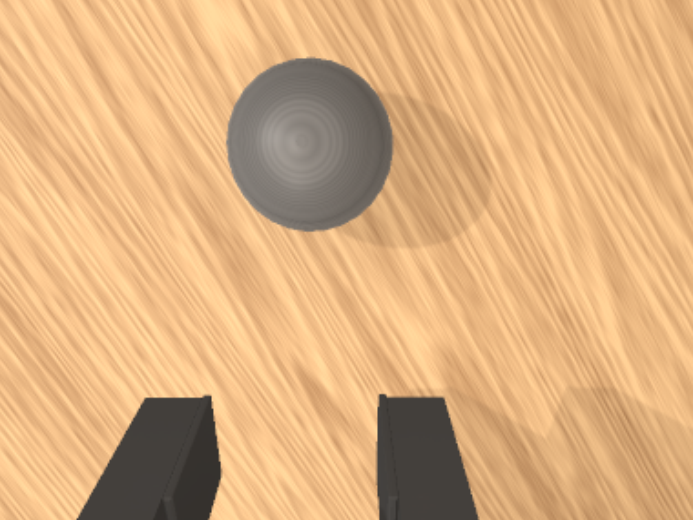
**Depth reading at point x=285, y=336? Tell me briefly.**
Looks like 0.160 m.

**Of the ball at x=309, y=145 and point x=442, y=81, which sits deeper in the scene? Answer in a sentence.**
It's point x=442, y=81.

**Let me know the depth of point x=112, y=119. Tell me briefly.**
Looks like 0.154 m.

